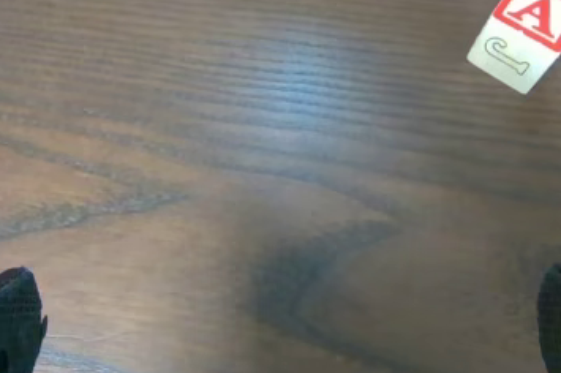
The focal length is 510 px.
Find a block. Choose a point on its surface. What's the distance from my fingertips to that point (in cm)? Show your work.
Where the fingertips would meet: at (280, 307), depth ≈ 9.5 cm
Block: at (528, 30), depth ≈ 19.6 cm
Ahead = object depth − fingertip depth = 19.6 − 9.5 = 10.1 cm
Right of the fingertips ≈ 9.5 cm
Down from the fingertips ≈ -6.9 cm
Straight-line distance = √(ahead² + right² + down²) = √(10.1² + 9.5² + (-6.9)²) = 15.5 cm
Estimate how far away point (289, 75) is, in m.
0.219
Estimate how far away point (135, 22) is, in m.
0.230
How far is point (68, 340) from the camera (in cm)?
16.8
